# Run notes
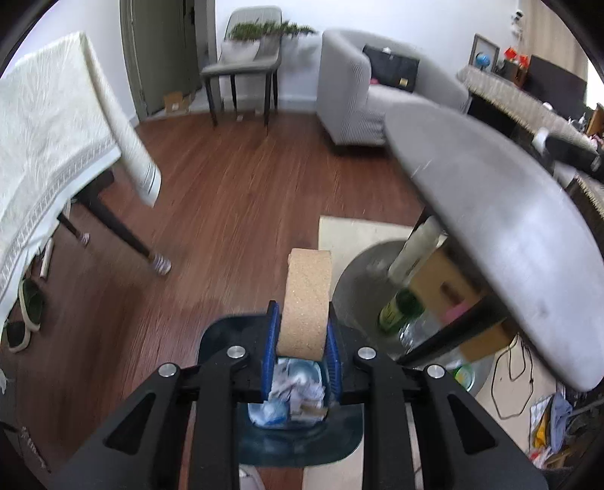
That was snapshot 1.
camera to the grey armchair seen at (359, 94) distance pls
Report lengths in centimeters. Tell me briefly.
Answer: That's 76.8 centimetres.
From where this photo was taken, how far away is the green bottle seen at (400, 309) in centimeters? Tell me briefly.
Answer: Estimated at 37.8 centimetres.
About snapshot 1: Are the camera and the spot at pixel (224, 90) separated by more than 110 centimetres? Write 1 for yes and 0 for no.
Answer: 1
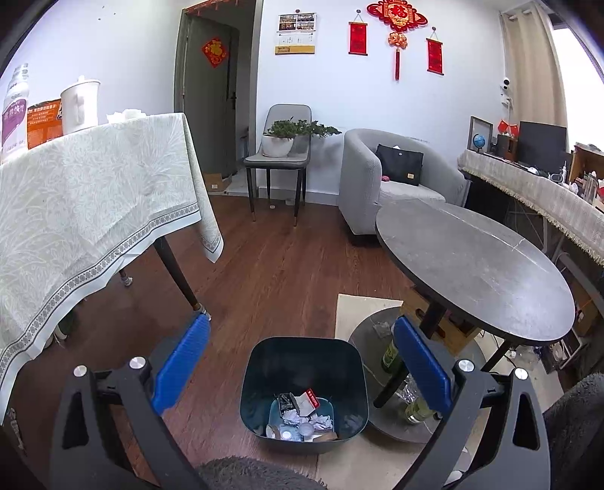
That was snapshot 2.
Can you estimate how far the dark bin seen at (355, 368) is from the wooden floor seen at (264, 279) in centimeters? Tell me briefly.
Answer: About 70.1 centimetres, straight-line.
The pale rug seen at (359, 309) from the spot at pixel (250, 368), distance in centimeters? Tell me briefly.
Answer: Estimated: 61.8 centimetres.
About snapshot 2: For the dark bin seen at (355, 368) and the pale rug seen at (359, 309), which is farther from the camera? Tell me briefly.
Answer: The pale rug lies farther out.
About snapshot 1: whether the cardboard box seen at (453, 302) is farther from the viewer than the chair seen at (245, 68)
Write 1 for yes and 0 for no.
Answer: 0
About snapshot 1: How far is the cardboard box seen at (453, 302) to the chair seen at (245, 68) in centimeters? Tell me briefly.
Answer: Roughly 125.5 centimetres.
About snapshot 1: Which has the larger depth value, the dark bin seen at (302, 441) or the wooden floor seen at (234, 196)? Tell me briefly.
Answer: That would be the wooden floor.
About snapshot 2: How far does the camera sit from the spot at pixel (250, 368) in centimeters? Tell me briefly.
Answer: The camera is 40.4 centimetres from the spot at pixel (250, 368).
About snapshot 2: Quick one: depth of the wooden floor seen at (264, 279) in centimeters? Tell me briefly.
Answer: Roughly 106.8 centimetres from the viewpoint.
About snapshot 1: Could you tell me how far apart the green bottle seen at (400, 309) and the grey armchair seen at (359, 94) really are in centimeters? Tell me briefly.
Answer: Around 83.5 centimetres, point to point.
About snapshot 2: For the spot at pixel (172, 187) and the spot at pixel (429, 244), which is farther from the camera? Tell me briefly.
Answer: The spot at pixel (172, 187) is further away.
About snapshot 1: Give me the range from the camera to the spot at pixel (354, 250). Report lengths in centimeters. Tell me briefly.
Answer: Roughly 75.2 centimetres.
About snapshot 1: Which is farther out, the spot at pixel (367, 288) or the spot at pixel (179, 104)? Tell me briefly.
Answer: The spot at pixel (179, 104) is further.
